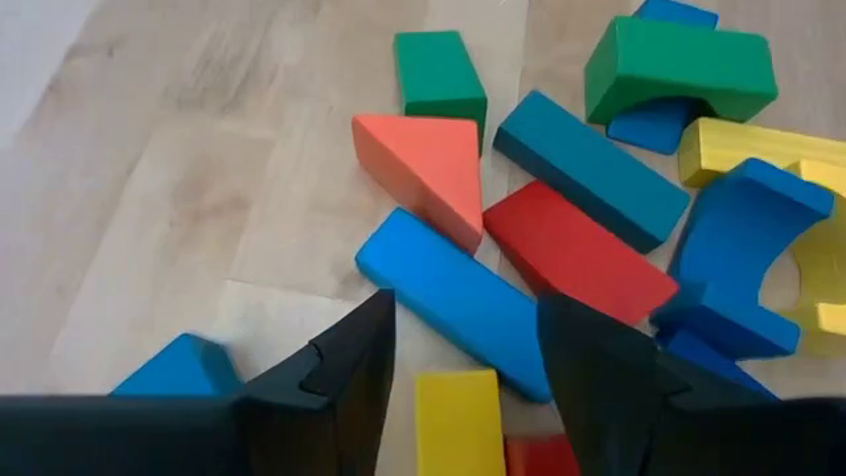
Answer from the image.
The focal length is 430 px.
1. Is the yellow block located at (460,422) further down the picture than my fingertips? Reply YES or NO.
YES
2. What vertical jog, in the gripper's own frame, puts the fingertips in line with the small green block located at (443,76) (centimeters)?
6 cm up
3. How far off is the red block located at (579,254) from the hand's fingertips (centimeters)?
5 cm
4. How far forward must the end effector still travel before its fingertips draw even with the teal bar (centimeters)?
6 cm
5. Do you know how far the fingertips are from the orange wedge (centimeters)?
5 cm
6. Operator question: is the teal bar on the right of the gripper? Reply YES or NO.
YES
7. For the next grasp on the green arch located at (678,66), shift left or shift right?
right
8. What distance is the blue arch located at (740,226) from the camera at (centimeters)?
15 cm
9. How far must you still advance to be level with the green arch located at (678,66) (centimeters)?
7 cm
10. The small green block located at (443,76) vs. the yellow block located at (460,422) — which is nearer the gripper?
the yellow block
